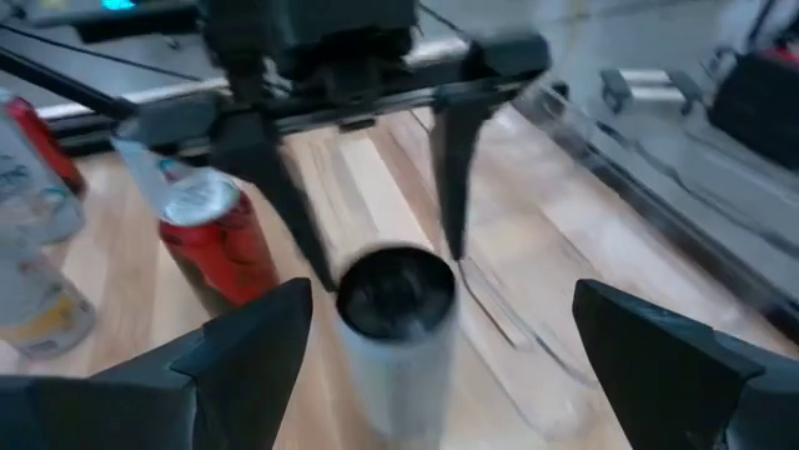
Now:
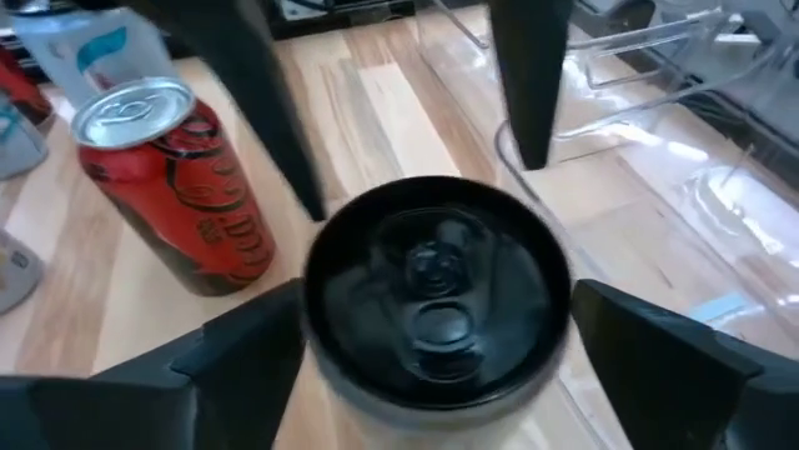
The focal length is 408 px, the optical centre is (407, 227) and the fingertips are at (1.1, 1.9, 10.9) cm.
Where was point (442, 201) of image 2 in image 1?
[399, 258]
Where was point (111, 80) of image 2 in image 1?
[175, 176]
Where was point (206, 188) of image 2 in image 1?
[244, 249]
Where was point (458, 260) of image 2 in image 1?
[411, 288]
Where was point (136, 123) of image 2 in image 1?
[203, 207]
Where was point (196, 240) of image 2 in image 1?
[233, 284]
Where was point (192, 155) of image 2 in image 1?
[237, 227]
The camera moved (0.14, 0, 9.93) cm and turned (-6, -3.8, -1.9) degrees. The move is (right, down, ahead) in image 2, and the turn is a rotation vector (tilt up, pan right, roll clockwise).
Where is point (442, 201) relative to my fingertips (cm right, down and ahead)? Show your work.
Match in image 1: (399, 258)
Lens distortion: small, but the parallax is too slight for a reliable depth
Depth: about 10.0 cm
Right of the camera = (x - centre x) * depth / focal length = (442 - 407) * 10.0 / 408 = 0.9 cm
Down from the camera = (y - centre y) * depth / focal length = (201 - 227) * 10.0 / 408 = -0.6 cm
From the fingertips = (right, down, depth) - fingertips = (0.9, -0.6, 10.0) - (1.1, 1.9, 10.9) = (-0.2, -2.5, -0.9) cm
Would the fingertips close on that exact spot? no
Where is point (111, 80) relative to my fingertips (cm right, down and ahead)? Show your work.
Match in image 1: (175, 176)
Lens distortion: small
With the camera's turn undone = (175, 176) rotated by (6, 3.8, 1.9) degrees = (208, 127)
Parallax in x = 208 - 111 = 97 px
Pixels from centre = 208 - 407 = -199 px
Depth = (focal length * move right - pixels from centre * move ahead) / parallax = (408 * 0.14 - (-199) * 9.93) / 97 = (57.12 - (-1976.07)) / 97 = 2033.19 / 97 = 21.0 cm
Right of the camera: about -15.5 cm
Down from the camera: about -7.7 cm
From the fingertips = (right, down, depth) - fingertips = (-15.5, -7.7, 21.0) - (1.1, 1.9, 10.9) = (-16.6, -9.6, 10.1) cm
Would the fingertips close on that exact spot? no
